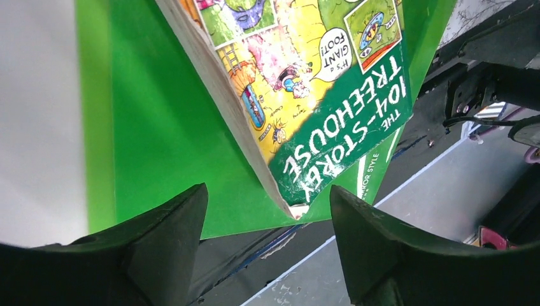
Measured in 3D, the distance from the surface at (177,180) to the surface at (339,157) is 111 mm.
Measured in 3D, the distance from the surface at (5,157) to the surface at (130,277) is 135 mm.
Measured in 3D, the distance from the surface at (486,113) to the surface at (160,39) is 437 mm.
